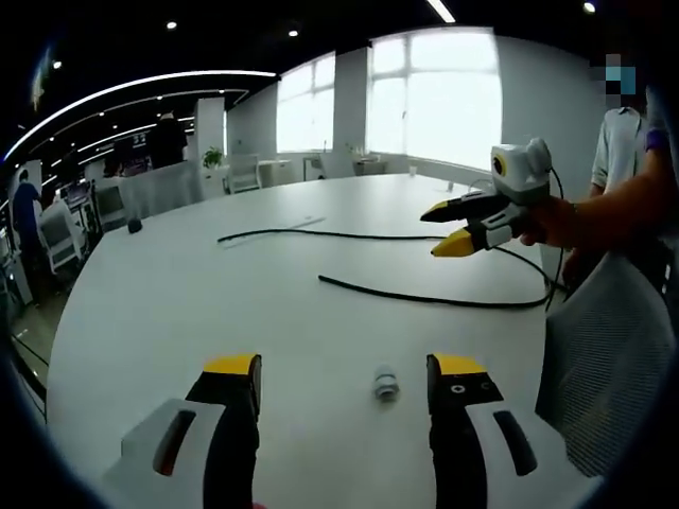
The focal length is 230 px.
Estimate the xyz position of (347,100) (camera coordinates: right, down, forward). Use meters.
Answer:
(0.055, -2.499, 2.964)

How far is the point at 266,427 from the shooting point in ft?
0.46

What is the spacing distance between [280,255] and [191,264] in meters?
0.19

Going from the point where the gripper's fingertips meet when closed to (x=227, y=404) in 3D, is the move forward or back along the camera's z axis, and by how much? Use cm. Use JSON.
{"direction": "back", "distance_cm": 5.6}

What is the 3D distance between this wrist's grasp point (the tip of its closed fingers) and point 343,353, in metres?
0.12

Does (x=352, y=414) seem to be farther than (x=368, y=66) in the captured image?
No

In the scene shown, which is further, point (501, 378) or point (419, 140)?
point (419, 140)

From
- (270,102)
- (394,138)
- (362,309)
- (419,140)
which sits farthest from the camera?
(270,102)

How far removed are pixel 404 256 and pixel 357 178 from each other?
1.14 m

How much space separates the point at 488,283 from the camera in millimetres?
346

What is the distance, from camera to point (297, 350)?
22.5 cm

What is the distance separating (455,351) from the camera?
0.22m

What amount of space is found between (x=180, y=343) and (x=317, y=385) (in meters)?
0.18

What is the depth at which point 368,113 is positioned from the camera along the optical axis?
2804 mm

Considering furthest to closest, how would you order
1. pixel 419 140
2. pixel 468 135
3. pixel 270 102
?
pixel 270 102, pixel 419 140, pixel 468 135

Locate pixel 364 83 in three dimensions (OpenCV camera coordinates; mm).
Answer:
(307, -2612, 2641)

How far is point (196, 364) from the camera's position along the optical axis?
186 millimetres

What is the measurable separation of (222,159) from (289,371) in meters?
4.10

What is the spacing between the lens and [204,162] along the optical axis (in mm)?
3073

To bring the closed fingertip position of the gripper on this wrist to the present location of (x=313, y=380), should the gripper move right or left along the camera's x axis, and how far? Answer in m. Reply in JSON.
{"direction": "left", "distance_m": 0.033}

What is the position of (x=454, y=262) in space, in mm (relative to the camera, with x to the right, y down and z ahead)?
(222, 11, 414)

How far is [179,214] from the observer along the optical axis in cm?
70.7

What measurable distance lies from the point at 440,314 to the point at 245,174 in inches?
137.34

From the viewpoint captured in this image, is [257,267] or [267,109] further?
[267,109]

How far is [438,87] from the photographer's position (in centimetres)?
195.4

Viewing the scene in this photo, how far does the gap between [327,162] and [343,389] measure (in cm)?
166.0

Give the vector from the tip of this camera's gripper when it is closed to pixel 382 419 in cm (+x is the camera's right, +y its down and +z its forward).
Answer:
(3.0, 8.1, 3.9)
